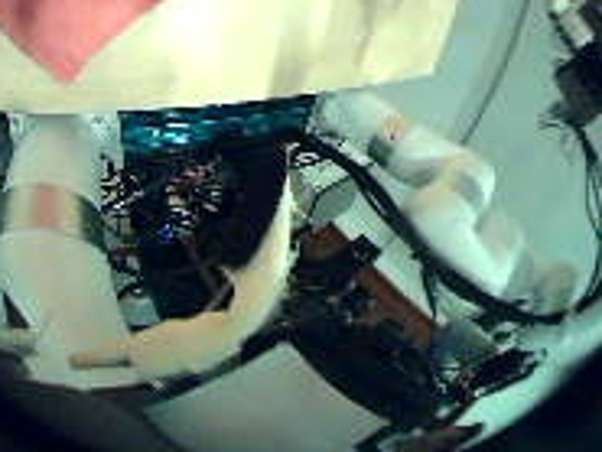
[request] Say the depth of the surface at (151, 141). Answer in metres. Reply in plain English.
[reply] The depth is 0.295 m.
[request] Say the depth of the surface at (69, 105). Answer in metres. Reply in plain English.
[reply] The depth is 0.160 m.
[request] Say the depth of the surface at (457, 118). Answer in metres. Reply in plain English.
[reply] The depth is 0.993 m.
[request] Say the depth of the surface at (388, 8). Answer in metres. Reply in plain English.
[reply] The depth is 0.269 m.
